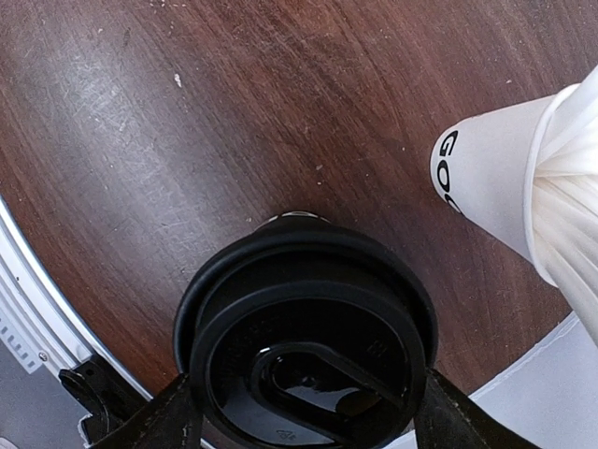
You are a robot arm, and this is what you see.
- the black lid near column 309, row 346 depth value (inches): 3
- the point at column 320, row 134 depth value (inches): 7
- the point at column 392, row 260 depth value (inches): 4
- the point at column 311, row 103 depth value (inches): 7
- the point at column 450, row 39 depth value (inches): 7
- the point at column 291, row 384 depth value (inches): 3
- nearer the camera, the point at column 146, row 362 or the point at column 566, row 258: point at column 566, row 258
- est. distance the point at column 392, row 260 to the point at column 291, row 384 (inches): 2
